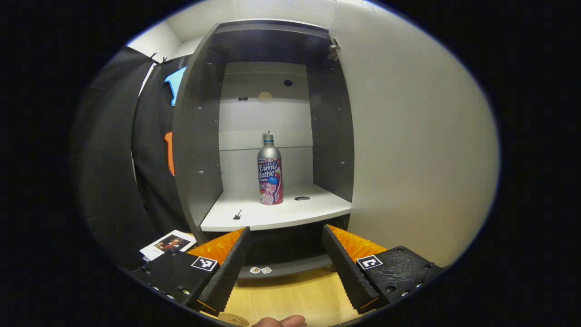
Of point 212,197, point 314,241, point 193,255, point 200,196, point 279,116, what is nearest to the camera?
point 193,255

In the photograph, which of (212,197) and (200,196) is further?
(212,197)

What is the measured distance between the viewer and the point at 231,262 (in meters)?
0.08

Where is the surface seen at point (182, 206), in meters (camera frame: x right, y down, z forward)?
(-0.186, 0.083, 0.194)

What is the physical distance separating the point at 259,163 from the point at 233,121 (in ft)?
0.79

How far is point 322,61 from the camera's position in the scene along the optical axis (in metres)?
0.36

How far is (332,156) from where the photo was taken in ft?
1.31

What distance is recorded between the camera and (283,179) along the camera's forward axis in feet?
1.72

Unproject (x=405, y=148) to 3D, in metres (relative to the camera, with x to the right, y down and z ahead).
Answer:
(0.176, -0.029, 0.166)

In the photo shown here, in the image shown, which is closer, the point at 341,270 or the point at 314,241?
the point at 341,270

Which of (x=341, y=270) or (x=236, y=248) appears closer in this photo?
(x=341, y=270)

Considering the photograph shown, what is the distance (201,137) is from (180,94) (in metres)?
0.14

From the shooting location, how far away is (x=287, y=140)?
51.0cm

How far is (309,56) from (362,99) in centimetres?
38.6

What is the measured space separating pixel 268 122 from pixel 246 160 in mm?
170

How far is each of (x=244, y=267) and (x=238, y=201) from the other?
0.22m

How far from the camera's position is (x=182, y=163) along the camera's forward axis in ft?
0.65

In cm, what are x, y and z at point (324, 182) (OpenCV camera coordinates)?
(11.8, 6.6, 45.8)

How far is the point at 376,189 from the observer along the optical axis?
232 mm

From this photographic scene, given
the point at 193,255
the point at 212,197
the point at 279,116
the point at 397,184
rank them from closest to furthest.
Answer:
the point at 193,255 → the point at 397,184 → the point at 212,197 → the point at 279,116

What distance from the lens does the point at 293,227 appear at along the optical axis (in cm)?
52.0

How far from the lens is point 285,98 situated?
50.4 cm

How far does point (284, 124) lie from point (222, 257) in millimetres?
495
